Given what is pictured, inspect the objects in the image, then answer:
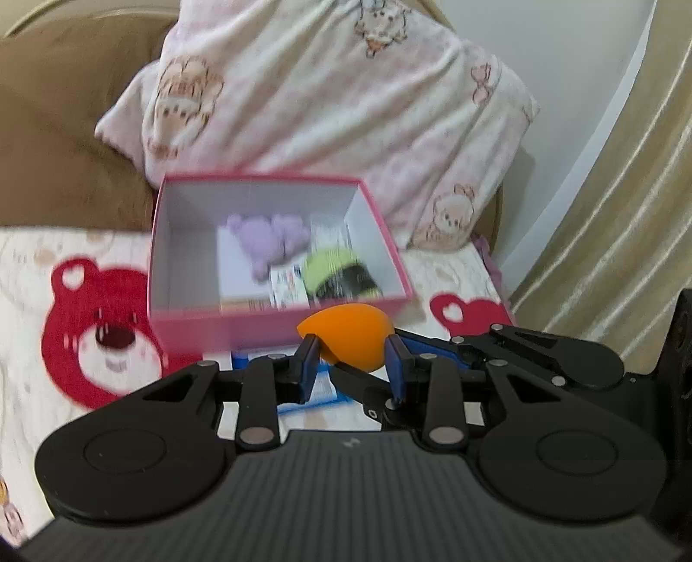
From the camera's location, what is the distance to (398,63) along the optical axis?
1.281ft

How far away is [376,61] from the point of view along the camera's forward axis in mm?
381

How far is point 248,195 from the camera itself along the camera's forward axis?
1.385 ft

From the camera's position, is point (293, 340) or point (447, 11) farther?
point (447, 11)

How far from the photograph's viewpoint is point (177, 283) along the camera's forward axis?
0.38m

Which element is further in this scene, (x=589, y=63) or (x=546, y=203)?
(x=546, y=203)

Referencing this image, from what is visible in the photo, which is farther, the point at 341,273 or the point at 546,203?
the point at 546,203

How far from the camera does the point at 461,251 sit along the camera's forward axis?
619 mm

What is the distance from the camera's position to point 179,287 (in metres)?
0.38

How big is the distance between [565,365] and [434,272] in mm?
417

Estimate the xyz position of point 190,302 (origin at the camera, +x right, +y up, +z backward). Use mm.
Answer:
(-199, -44, -372)

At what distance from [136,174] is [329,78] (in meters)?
0.30

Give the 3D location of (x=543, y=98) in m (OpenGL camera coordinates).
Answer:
(0.488, 0.424, -0.622)

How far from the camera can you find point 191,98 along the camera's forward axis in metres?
0.33

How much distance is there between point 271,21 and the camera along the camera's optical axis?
1.010 ft

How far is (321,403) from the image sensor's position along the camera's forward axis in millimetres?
339

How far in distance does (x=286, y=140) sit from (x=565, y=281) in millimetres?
706

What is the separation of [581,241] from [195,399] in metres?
0.81

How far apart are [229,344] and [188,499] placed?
0.30 meters

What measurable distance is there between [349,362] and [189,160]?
359 mm

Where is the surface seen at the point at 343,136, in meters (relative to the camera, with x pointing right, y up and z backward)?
(-0.007, 0.185, -0.433)

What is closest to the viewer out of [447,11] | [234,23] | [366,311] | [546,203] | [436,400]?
[436,400]

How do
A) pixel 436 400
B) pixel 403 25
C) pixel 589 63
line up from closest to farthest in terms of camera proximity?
pixel 436 400 < pixel 403 25 < pixel 589 63
